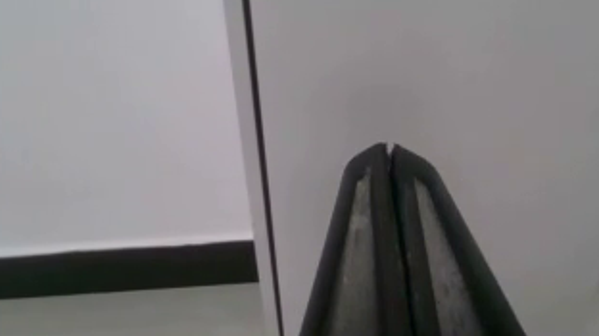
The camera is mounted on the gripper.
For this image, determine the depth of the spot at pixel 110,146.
0.773 meters.
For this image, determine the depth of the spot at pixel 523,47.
0.370 meters.
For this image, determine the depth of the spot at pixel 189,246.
0.867 meters.
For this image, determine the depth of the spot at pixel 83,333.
0.859 meters.
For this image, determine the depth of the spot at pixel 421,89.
0.383 meters.
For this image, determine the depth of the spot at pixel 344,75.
0.372 meters.
